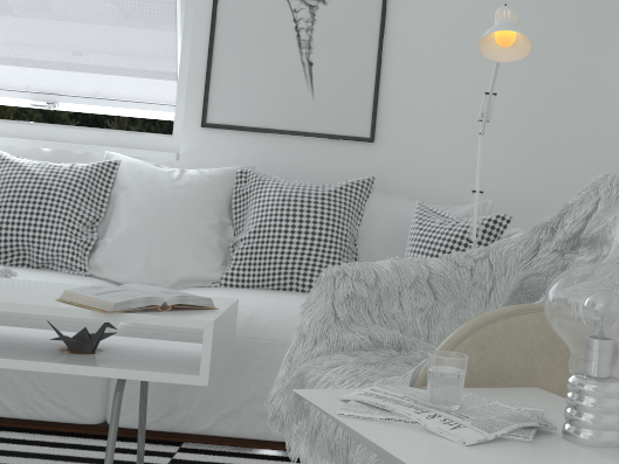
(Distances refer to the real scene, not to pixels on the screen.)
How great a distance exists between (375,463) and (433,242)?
1.51m

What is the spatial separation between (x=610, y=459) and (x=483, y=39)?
1378 millimetres

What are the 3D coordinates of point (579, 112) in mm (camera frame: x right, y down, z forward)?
(1125, -495, 4231)

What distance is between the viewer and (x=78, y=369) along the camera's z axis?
2.61 m

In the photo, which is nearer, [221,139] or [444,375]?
[444,375]

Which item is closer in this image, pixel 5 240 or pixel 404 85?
pixel 5 240

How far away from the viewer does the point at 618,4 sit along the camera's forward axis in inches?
165

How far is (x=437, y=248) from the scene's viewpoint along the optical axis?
345cm

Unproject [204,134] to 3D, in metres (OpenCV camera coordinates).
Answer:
(-0.44, -0.40, 4.34)

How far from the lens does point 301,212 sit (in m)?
3.78

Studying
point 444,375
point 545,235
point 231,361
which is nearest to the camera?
point 444,375

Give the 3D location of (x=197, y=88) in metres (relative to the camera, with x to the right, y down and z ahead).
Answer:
(-0.47, -0.60, 4.33)

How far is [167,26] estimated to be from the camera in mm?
4652

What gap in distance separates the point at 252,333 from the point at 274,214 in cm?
63

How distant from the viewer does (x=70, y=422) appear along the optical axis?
334cm

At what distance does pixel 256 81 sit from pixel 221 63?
6.4 inches

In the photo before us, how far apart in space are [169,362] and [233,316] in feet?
0.92

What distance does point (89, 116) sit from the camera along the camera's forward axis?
8.79 m

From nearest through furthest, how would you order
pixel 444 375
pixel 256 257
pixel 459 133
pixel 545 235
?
1. pixel 444 375
2. pixel 545 235
3. pixel 256 257
4. pixel 459 133

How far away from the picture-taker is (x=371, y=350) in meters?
2.50

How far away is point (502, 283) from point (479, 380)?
0.63 metres

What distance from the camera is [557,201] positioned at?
426cm

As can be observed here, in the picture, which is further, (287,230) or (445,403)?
(287,230)
